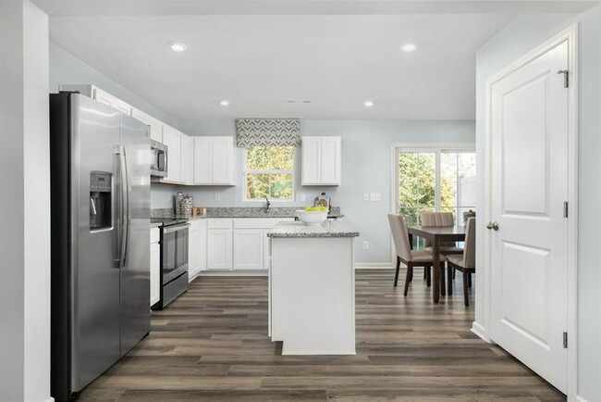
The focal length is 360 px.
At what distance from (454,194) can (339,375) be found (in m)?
4.60

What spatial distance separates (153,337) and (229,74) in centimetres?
261

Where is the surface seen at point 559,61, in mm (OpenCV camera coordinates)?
(1507, -809, 2072)

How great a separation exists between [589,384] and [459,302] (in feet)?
6.80

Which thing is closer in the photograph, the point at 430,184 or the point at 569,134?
the point at 569,134

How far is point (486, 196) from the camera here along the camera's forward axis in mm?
2859

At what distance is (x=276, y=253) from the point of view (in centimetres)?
264

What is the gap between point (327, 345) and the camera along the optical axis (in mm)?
2623

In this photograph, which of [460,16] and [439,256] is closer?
[460,16]

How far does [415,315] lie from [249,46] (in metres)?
2.92

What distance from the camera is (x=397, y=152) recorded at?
236 inches

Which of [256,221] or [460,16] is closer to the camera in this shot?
[460,16]

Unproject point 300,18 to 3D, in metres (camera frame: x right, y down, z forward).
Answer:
(0.00, -1.32, 2.57)

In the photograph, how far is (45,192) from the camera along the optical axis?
1928mm

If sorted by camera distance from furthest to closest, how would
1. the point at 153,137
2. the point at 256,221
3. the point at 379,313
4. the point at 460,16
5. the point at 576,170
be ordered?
the point at 256,221 → the point at 153,137 → the point at 379,313 → the point at 460,16 → the point at 576,170

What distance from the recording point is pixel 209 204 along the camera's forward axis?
19.5 feet

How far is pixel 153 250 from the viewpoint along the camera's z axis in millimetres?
3598

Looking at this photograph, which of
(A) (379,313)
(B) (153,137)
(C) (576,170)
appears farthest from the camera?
(B) (153,137)

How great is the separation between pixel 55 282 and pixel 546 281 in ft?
9.54

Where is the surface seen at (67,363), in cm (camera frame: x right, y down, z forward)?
(-133, 92, 203)

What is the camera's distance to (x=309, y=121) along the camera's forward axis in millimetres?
5910

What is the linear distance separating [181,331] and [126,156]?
157 cm

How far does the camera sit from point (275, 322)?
2.65 meters
